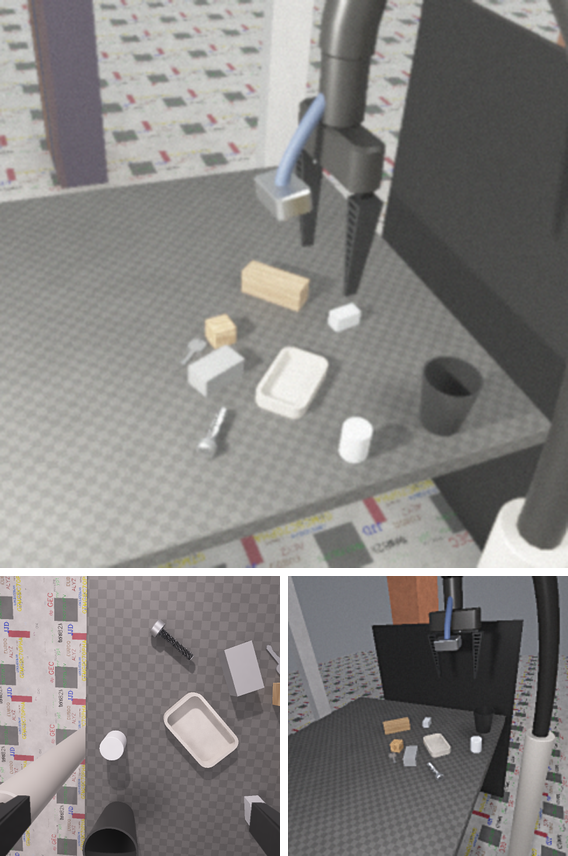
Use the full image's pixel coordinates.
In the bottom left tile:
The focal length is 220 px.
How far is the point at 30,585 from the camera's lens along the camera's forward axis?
96.0 cm

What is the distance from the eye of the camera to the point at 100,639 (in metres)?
0.329

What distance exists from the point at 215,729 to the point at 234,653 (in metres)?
0.114

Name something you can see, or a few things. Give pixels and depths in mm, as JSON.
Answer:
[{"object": "tray", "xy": [200, 730], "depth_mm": 343}, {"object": "cup", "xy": [111, 837], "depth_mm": 358}, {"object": "block", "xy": [241, 669], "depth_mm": 300}, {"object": "bolt", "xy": [166, 636], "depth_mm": 312}, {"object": "cylinder", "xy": [113, 745], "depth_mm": 310}]

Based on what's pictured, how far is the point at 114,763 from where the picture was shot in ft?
1.181

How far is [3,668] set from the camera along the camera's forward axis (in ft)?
3.356

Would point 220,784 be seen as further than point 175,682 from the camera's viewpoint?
Yes

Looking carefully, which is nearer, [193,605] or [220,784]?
[193,605]

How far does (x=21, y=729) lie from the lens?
106.7 centimetres

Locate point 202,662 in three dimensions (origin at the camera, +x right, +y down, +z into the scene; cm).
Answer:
(9.3, -8.0, 32.9)

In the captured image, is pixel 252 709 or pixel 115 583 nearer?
pixel 115 583

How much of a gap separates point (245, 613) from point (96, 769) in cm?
32.7

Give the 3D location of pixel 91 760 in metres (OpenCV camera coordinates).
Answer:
(-0.079, 0.073, 0.360)

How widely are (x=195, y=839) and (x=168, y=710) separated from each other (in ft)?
0.752

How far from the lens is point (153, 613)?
1.052 ft

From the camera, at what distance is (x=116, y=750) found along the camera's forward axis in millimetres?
311

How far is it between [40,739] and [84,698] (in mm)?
305

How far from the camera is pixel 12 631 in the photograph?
99.4 centimetres
